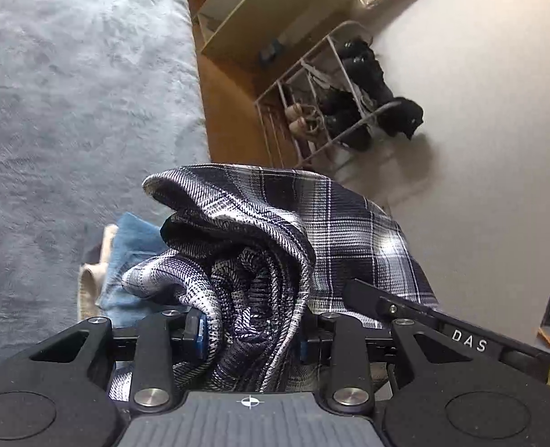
(1) Compare the depth of the grey-blue blanket near (25, 81) and the surface at (521, 257). Which is farther?
Solution: surface at (521, 257)
(2) What is the distance between the camera and the surface at (511, 170), in cm? Roughly is fine.
Solution: 89
(3) The surface at (154, 413) — depth, in cm? Roughly is fine.
Solution: 6
(4) Give me the depth of the surface at (486, 305). [cm] Roughly is fine.
Solution: 94
